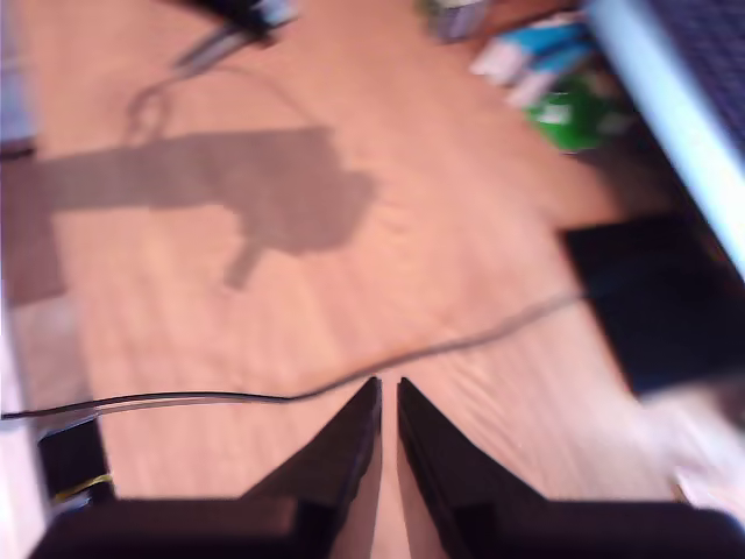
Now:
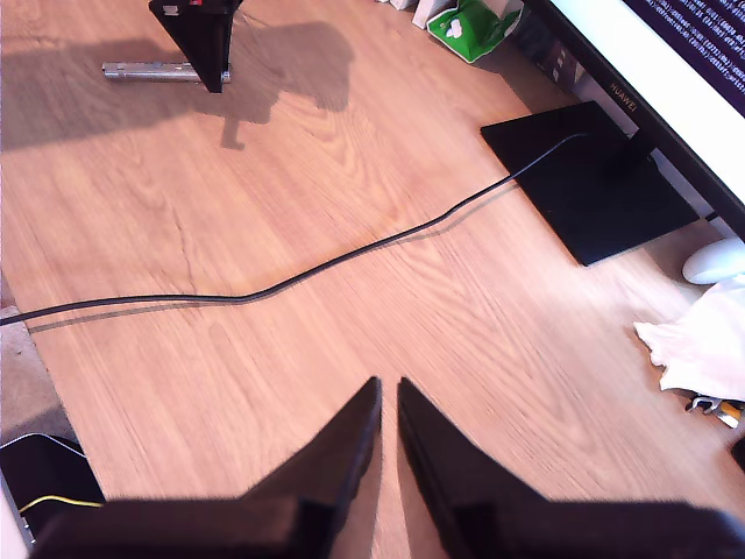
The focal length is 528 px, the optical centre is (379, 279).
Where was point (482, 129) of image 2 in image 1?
[561, 233]
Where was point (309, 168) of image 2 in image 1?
[372, 263]
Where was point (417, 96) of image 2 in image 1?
[495, 188]
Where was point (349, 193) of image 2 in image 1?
[407, 294]
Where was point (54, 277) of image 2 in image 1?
[126, 359]
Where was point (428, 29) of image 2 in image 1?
[525, 112]
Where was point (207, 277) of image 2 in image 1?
[259, 373]
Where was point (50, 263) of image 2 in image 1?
[125, 345]
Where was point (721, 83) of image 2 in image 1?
out of view
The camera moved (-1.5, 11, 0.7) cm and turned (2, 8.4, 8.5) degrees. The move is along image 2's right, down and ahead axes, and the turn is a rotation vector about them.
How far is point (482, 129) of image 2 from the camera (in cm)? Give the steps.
Same point in image 1: (561, 233)
Lens distortion: small
Corrected for the turn = (561, 233) rotated by (-2, -8.4, -8.5) degrees = (471, 233)
Shift in y = 233 − 129 = 104 px
Pixels from centre = 233 − 279 = -46 px
Depth = (focal length × move down − pixels from centre × move ahead) / shift = (528 × 11 − (-46) × 0.7) / 104 = (5808 − (-32.2)) / 104 = 5840.2 / 104 = 56.2 cm
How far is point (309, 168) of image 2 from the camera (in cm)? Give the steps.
Same point in image 1: (372, 263)
Lens distortion: small
Corrected for the turn = (372, 263) rotated by (-2, -8.4, -8.5) degrees = (293, 288)
Shift in y = 288 − 168 = 120 px
Pixels from centre = 288 − 279 = 9 px
Depth = (focal length × move down − pixels from centre × move ahead) / shift = (528 × 11 − 9 × 0.7) / 120 = (5808 − 6.3) / 120 = 5801.7 / 120 = 48.3 cm
